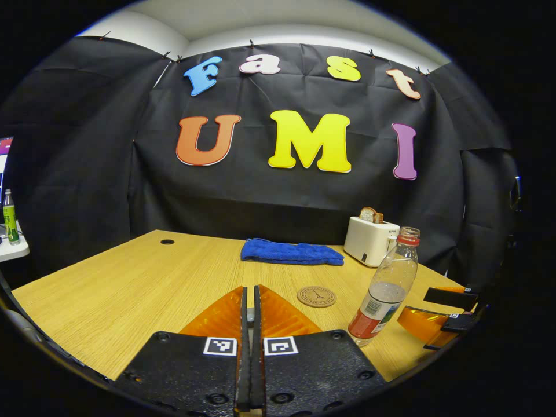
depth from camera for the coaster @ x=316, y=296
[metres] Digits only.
0.357
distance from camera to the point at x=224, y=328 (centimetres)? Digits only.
8.1
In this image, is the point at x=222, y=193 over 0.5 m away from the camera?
yes
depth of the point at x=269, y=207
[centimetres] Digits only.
72.3
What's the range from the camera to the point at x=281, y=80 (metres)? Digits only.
0.711
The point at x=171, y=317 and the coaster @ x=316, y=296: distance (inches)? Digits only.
11.6
